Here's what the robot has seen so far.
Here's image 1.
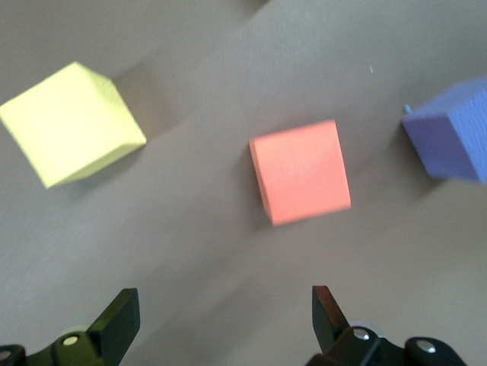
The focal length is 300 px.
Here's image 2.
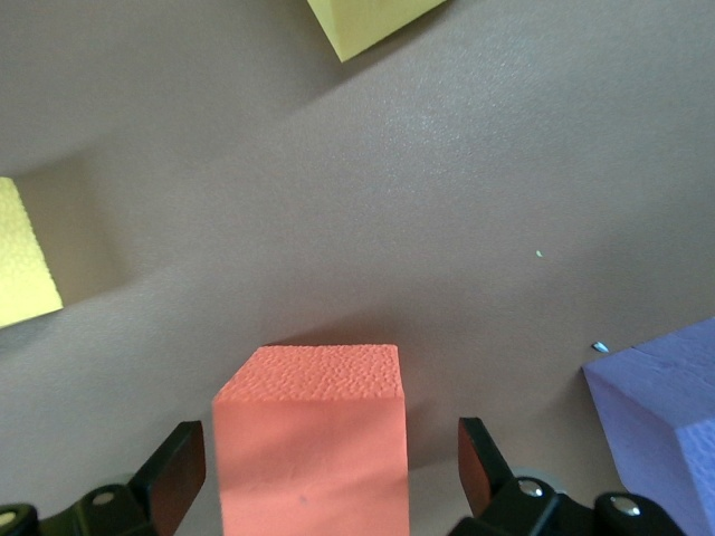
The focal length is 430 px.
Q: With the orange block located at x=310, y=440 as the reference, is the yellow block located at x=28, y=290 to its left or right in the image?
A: left
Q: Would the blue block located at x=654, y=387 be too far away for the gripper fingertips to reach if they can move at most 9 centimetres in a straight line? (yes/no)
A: Yes.
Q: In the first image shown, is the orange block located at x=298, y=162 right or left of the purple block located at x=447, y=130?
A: left
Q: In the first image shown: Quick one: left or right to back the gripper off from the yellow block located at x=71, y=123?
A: right
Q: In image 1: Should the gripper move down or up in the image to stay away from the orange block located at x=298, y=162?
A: down
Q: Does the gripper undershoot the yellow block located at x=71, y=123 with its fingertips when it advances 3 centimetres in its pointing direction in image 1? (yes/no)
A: Yes.
